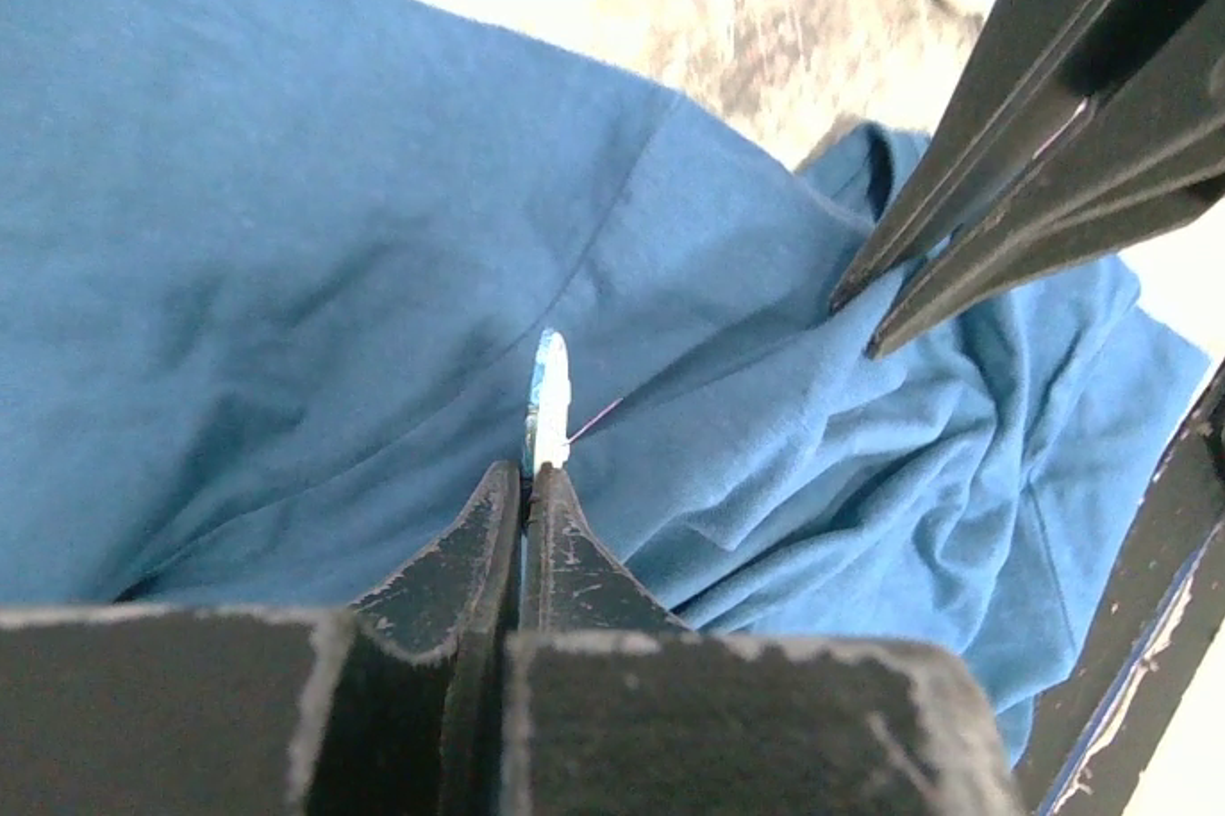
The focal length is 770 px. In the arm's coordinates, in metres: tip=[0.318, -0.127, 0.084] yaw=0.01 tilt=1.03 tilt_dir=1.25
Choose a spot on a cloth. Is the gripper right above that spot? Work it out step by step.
Cloth: pixel (224, 199)
Spot straight below the gripper: (426, 469)
Offset right in the picture: about -0.053 m
Offset up in the picture: about 0.065 m
Picture right, in the arm's axes = (cos(yaw), sin(yaw)) = (cos(0.01), sin(0.01)) = (1.000, 0.010)
Picture up, in the arm's axes = (-sin(yaw), cos(yaw)) = (-0.010, 1.000)
Move = offset right * picture right + offset up * picture up = -0.053 * (1.000, 0.010) + 0.065 * (-0.010, 1.000) = (-0.054, 0.064) m
Goal = tip + move = (0.318, -0.127) + (-0.054, 0.064) = (0.264, -0.063) m
Distance to move = sqrt((-0.054)^2 + 0.064^2) = 0.084 m
Lined up (within 0.02 m)? 0.084 >= 0.02, so no
